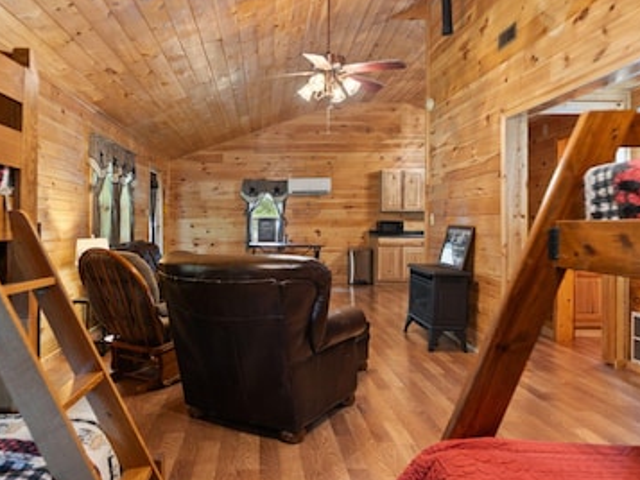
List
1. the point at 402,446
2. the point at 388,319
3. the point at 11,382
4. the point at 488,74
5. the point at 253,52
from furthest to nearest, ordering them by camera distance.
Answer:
the point at 388,319, the point at 253,52, the point at 488,74, the point at 402,446, the point at 11,382

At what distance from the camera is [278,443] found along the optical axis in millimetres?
2539

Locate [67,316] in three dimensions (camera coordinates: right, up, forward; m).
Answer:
(-0.73, -0.22, 1.32)

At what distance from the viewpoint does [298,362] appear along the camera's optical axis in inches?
98.2

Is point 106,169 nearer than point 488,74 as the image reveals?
No

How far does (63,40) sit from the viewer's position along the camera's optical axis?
9.96 feet

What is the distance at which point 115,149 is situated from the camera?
533cm

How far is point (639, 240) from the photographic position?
78 cm

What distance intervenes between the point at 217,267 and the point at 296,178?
6795 mm

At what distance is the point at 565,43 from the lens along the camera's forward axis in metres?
2.98

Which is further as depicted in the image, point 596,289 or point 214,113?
point 214,113

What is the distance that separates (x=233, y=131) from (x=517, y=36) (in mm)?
5619

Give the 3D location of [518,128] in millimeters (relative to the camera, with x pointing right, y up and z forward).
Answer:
(1442, 833, 3637)

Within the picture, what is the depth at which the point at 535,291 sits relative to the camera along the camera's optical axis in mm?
1017

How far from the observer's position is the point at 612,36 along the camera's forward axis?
2598 mm

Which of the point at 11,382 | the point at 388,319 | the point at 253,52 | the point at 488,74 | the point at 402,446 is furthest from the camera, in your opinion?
the point at 388,319

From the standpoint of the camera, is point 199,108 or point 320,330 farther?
point 199,108

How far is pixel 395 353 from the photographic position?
4.32 m

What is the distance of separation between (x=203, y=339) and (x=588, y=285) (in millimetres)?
4238

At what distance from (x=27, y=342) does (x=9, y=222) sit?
1.75 ft

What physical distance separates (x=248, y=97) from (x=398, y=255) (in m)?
4.08

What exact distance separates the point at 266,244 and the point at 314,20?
4420 millimetres

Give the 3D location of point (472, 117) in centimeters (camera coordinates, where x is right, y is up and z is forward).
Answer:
(128, 106, 420)
